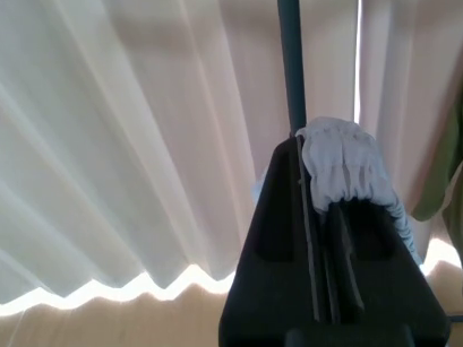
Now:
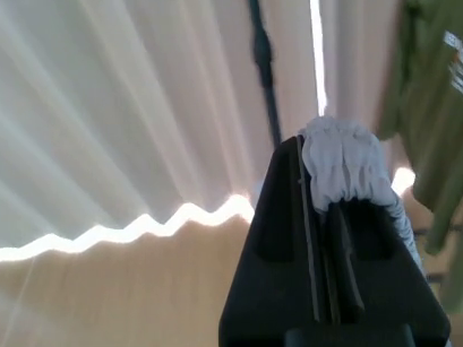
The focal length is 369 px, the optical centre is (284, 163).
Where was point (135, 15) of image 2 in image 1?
[145, 80]
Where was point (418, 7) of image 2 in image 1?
out of view
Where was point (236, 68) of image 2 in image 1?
[260, 140]
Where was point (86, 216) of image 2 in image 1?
[80, 272]
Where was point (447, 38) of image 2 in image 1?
out of view
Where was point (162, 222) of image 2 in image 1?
[164, 286]
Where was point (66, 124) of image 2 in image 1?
[60, 188]
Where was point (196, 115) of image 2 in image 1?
[210, 185]
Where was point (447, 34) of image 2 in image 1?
out of view
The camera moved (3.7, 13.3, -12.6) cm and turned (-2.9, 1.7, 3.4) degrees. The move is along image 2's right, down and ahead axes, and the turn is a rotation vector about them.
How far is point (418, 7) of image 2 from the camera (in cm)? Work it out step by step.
Match in image 1: out of view, so can't triangulate
Depth: about 68.1 cm
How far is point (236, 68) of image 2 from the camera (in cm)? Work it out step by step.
Match in image 1: (260, 140)
Lens distortion: small
Corrected for the turn = (260, 140) rotated by (2.9, -1.7, -3.4) degrees = (247, 123)
Shift in y = 123 - 68 = 55 px
Pixels from centre = 123 - 163 = -40 px
Depth = (focal length * move down - pixels from centre * move ahead) / shift = (369 * 13.3 - (-40) * (-12.6)) / 55 = (4907.7 - 504) / 55 = 4403.7 / 55 = 80.1 cm
